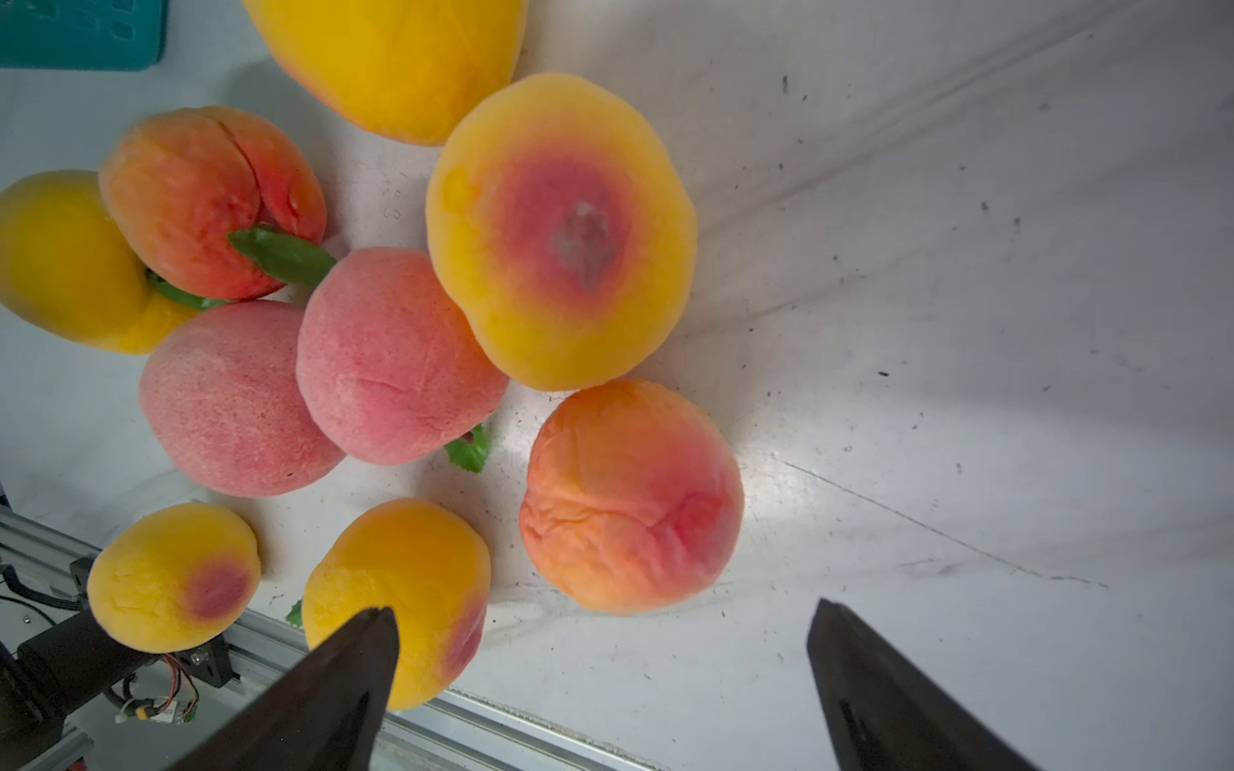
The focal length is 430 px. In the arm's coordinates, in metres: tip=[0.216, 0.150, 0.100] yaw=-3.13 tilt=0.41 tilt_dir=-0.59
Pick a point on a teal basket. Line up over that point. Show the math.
Teal basket: at (130, 49)
Going straight down, the gripper lands at: (626, 581)
Offset right in the image ~ -0.256 m
Offset up in the image ~ 0.166 m
Image right, in the arm's axes = (cos(yaw), sin(yaw)) = (cos(-3.13), sin(-3.13)) = (-1.000, -0.012)
Image up, in the arm's axes = (-sin(yaw), cos(yaw)) = (0.012, -1.000)
Move = offset right * image right + offset up * image up = -0.256 * (-1.000, -0.012) + 0.166 * (0.012, -1.000) = (0.258, -0.163) m
Goal = tip + move = (0.216, 0.150) + (0.258, -0.163) = (0.474, -0.013) m
Distance to move = sqrt(0.258**2 + (-0.163)**2) = 0.305 m
Lined up already (within 0.02 m)? 0.305 >= 0.02, so no
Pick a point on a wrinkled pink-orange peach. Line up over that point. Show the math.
Wrinkled pink-orange peach: at (203, 172)
Going straight down, the gripper lands at: (626, 581)
Offset right in the image ~ -0.160 m
Offset up in the image ~ 0.104 m
Image right, in the arm's axes = (cos(yaw), sin(yaw)) = (cos(-3.13), sin(-3.13)) = (-1.000, -0.012)
Image up, in the arm's axes = (-sin(yaw), cos(yaw)) = (0.012, -1.000)
Move = offset right * image right + offset up * image up = -0.160 * (-1.000, -0.012) + 0.104 * (0.012, -1.000) = (0.161, -0.102) m
Goal = tip + move = (0.216, 0.150) + (0.161, -0.102) = (0.377, 0.048) m
Distance to move = sqrt(0.161**2 + (-0.102)**2) = 0.191 m
Lined up already (within 0.02 m)? 0.191 >= 0.02, so no
